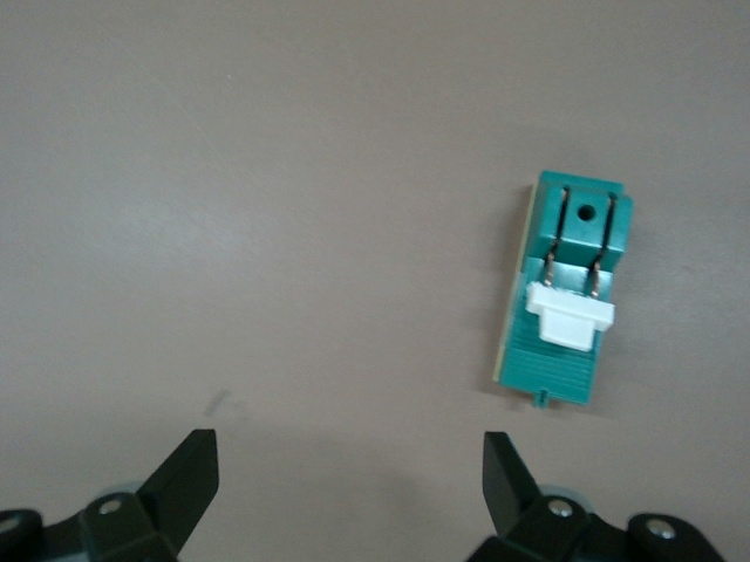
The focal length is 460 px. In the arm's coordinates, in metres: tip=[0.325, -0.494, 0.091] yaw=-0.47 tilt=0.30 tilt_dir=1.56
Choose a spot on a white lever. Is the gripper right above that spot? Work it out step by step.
White lever: at (571, 316)
Where the gripper would land: (385, 423)
Error right in the image ~ 0.095 m
Error up in the image ~ 0.054 m
Image right, in the arm's axes = (cos(yaw), sin(yaw)) = (cos(-0.47), sin(-0.47)) = (0.892, -0.453)
Image up, in the arm's axes = (-sin(yaw), cos(yaw)) = (0.453, 0.892)
Move = error right * image right + error up * image up = 0.095 * (0.892, -0.453) + 0.054 * (0.453, 0.892) = (0.109, 0.005) m
Target = tip + move = (0.325, -0.494) + (0.109, 0.005) = (0.434, -0.489) m
Length of the move = sqrt(0.109**2 + 0.005**2) = 0.109 m
Lined up (within 0.02 m)? 0.109 >= 0.02, so no
